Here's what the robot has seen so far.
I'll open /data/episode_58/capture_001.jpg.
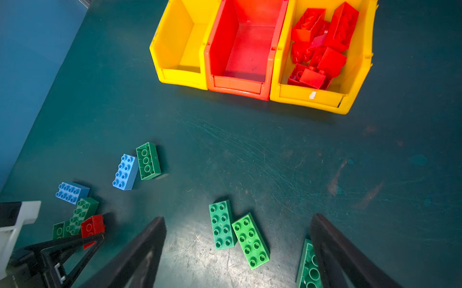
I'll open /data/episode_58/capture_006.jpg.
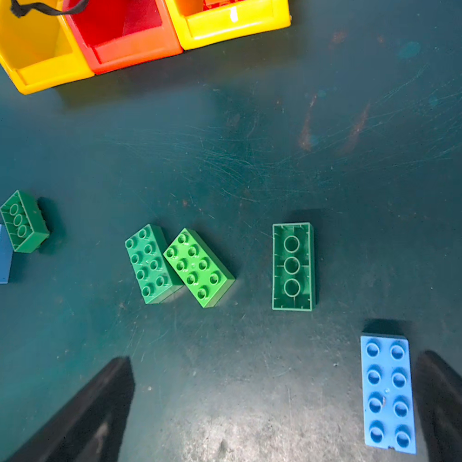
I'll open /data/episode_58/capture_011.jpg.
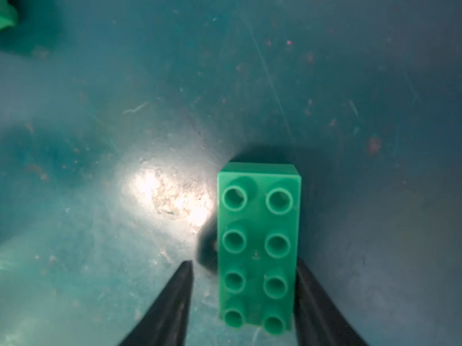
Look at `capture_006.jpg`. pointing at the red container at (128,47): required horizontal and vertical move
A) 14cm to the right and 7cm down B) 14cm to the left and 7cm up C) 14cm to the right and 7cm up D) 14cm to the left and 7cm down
B
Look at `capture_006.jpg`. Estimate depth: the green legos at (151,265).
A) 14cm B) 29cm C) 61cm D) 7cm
B
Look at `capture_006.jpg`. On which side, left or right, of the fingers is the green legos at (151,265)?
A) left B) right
A
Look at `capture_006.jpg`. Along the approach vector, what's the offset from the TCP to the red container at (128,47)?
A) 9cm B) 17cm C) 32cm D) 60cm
C
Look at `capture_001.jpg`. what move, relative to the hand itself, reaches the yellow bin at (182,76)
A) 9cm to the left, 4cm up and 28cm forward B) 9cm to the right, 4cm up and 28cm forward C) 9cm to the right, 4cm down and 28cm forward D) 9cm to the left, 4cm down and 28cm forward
A
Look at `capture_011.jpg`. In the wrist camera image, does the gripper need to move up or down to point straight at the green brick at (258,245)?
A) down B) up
B
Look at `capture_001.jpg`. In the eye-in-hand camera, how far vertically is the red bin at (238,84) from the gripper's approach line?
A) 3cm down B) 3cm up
B
